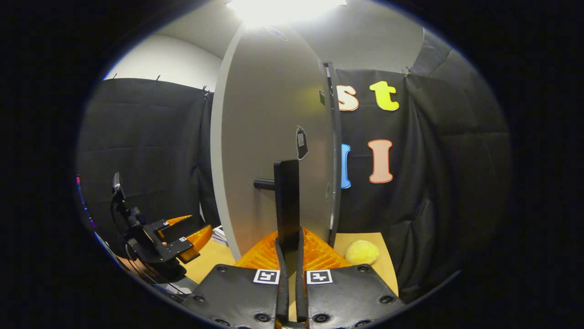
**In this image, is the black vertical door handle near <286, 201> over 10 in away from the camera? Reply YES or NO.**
NO.

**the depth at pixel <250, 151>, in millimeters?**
114 mm.

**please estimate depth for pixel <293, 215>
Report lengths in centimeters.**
12.0 cm.

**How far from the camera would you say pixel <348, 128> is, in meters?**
0.733 m.

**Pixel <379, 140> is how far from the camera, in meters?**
0.692 m.

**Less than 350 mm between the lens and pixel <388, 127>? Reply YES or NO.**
NO.

